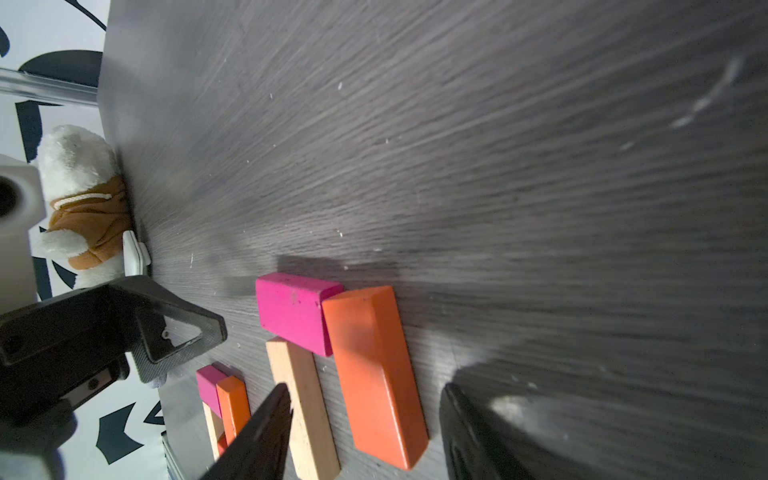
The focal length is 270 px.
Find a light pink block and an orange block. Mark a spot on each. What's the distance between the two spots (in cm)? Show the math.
Light pink block: at (289, 295), depth ≈ 13.0 cm
Orange block: at (388, 425), depth ≈ 9.8 cm
Gap across the image ≈ 6.0 cm
Depth gap = 13.0 - 9.8 = 3.2 cm
Straight-line distance = sqrt(gap across the image^2 + depth gap^2) = sqrt(6.0^2 + 3.2^2) = 6.8 cm
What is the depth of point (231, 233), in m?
0.200
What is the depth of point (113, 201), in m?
0.454
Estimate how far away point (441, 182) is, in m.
0.086
